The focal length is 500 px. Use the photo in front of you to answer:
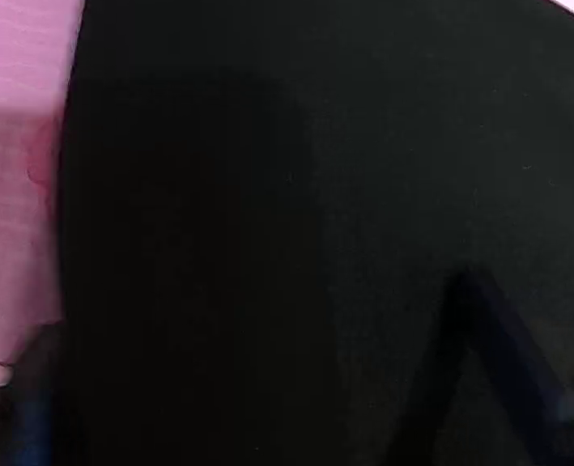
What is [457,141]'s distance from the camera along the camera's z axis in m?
0.122

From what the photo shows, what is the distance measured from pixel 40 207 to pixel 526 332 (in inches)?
4.40

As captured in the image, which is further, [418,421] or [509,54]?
[509,54]

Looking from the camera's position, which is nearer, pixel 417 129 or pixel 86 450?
pixel 86 450

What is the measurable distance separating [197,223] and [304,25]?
0.053 m

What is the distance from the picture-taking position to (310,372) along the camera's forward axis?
0.096 meters

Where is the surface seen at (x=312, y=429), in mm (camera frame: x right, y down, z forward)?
(5, 39, 93)

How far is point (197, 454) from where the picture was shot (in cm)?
8.5

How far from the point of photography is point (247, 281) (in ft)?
0.316

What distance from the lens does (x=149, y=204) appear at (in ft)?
0.306

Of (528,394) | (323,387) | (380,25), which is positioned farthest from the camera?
(380,25)

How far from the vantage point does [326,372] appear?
0.098 meters

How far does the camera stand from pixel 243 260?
9.7 cm

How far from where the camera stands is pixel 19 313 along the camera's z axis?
0.105 meters

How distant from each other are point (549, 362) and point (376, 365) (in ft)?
0.123

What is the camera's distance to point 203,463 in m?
0.084

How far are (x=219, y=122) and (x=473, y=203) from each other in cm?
6.7

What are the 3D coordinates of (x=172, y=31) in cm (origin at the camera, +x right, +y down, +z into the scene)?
(-2.5, -4.3, 9.9)

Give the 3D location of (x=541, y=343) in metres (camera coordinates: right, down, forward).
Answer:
(0.045, 0.022, 0.081)

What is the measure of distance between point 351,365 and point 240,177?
0.147 ft

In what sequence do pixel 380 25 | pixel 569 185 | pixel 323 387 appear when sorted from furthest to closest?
1. pixel 569 185
2. pixel 380 25
3. pixel 323 387

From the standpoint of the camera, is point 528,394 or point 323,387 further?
point 323,387

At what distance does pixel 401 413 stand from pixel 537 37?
12.7 cm
